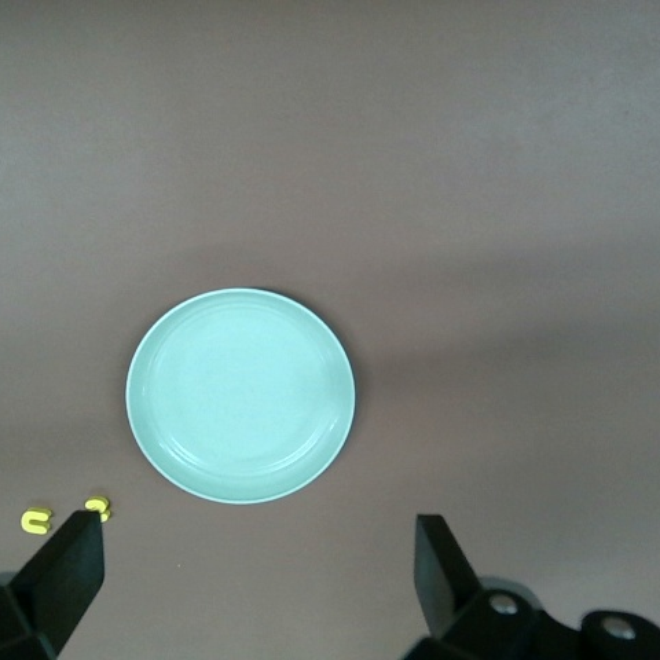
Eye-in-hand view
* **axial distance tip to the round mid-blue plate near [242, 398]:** 0.318 m
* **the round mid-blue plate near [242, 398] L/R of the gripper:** left
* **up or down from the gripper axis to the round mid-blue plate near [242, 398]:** down
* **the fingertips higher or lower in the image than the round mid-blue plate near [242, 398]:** lower
